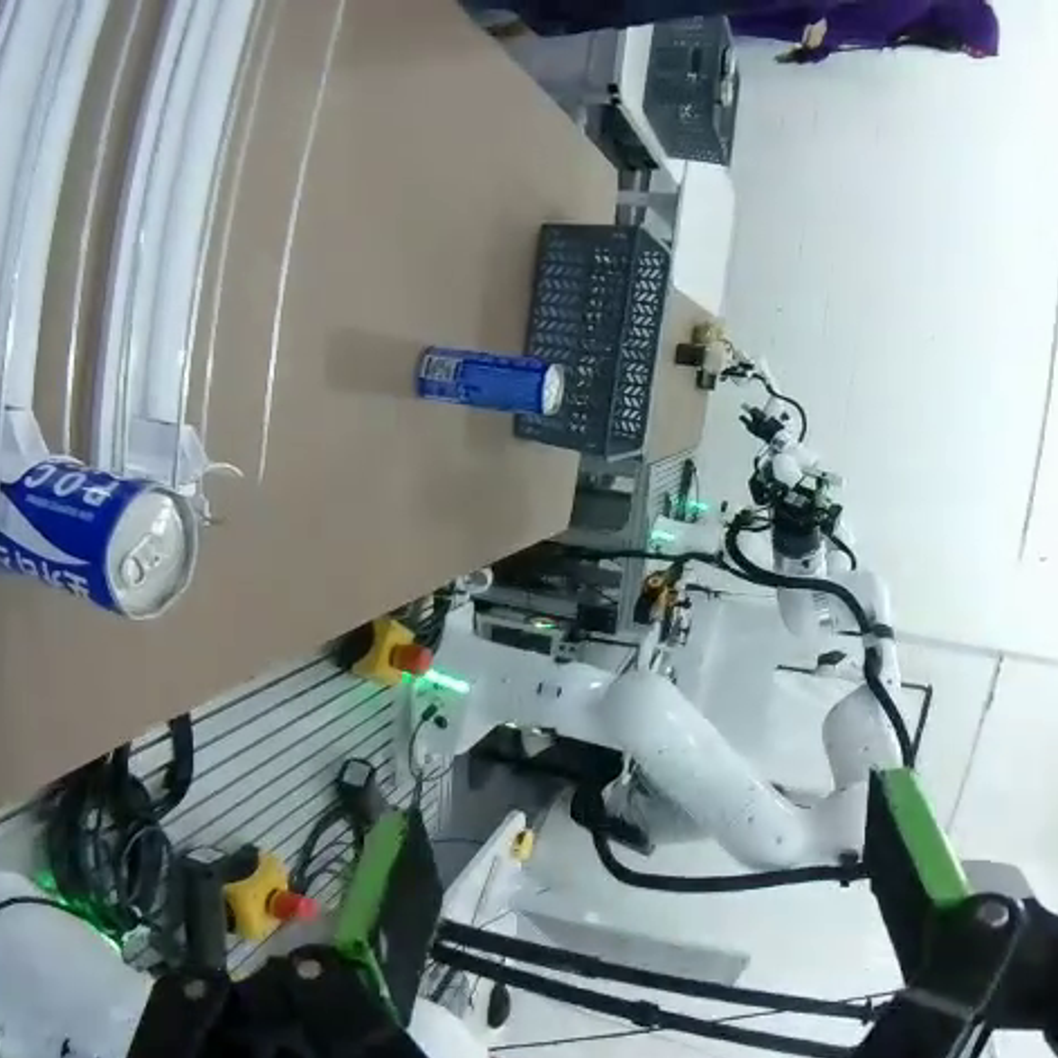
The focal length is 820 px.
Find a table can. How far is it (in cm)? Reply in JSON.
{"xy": [488, 378], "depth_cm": 74.1}
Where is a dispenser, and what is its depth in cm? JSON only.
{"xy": [21, 225], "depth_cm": 29.1}
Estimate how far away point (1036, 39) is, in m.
3.702
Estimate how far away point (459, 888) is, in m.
1.233
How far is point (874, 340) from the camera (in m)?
4.252
